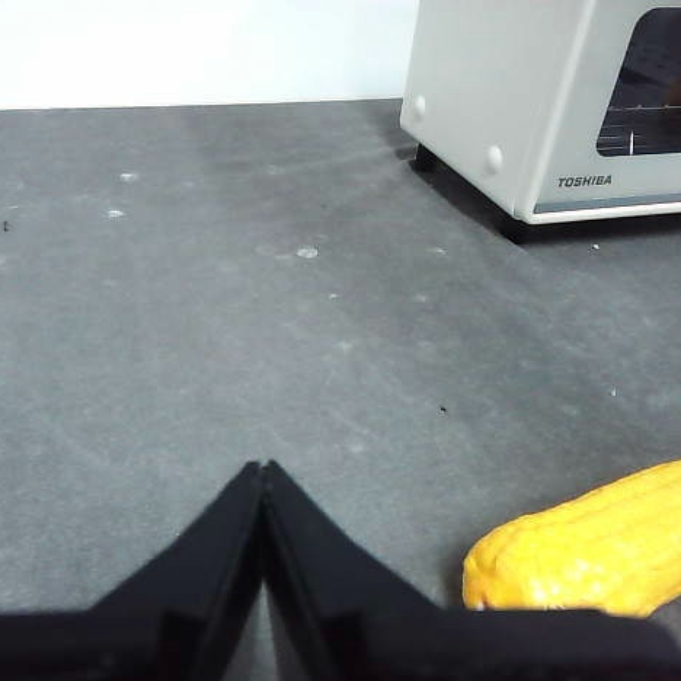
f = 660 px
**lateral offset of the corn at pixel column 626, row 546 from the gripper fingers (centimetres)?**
right: 11.5 cm

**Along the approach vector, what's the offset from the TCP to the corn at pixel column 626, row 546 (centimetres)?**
around 7.2 cm

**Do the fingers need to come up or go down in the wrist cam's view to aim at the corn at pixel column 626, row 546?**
down

